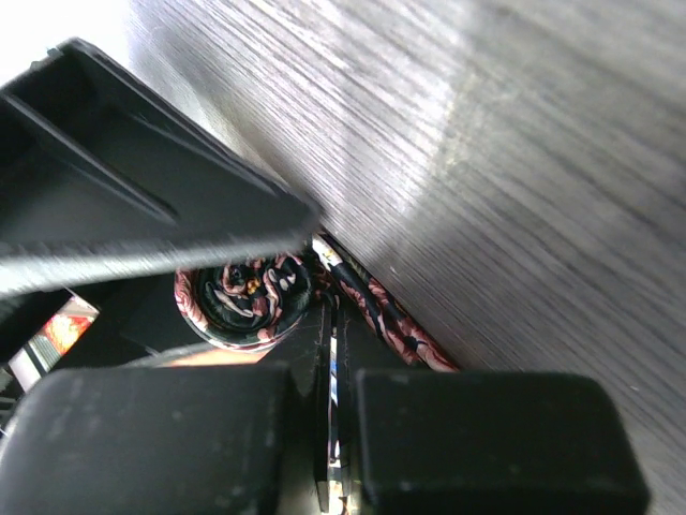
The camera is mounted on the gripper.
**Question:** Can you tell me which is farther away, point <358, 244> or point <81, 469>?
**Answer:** Point <358, 244>

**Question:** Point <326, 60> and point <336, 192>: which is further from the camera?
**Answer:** Point <336, 192>

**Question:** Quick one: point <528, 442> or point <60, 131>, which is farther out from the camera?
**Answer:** Point <60, 131>

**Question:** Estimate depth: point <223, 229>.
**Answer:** 10.5cm

